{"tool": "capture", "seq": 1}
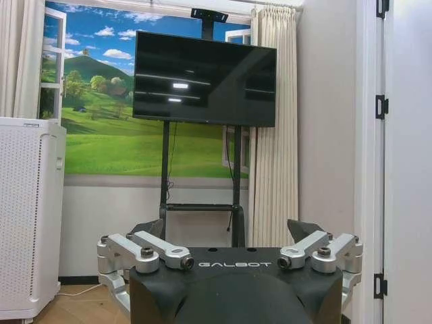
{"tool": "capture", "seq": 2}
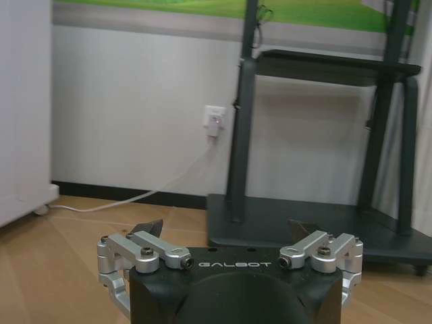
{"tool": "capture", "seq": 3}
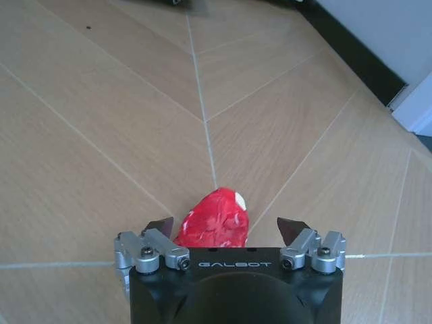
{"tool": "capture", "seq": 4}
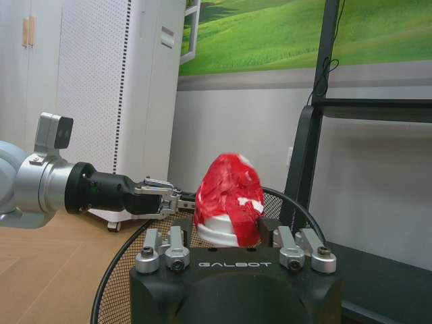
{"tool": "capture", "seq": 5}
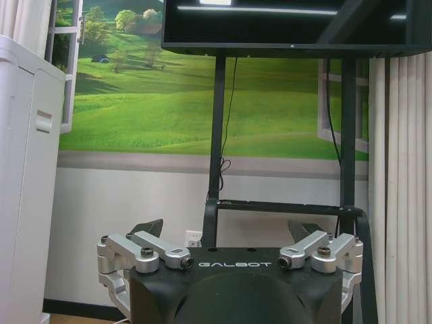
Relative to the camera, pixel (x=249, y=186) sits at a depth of 1.17 meters.
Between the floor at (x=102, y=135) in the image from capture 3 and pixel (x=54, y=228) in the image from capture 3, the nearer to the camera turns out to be pixel (x=54, y=228) in the image from capture 3.
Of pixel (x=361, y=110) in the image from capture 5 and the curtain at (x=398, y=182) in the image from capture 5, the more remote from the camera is pixel (x=361, y=110) in the image from capture 5.
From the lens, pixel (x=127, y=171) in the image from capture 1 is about 1.91 meters away.
